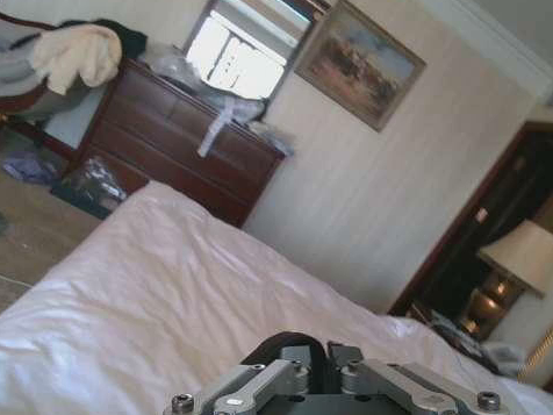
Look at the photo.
Is the framed painting @ [352, 61] or the garment @ [86, 51] the nearer one? the garment
Give me the width of the framed painting @ [352, 61], please. about 2.6 ft
Report the longest visible dimension of the garment @ [86, 51]. about 1.6 ft
i need the depth for the table lamp @ [522, 258] about 8.2 ft
need width of the garment @ [86, 51] about 0.9 ft
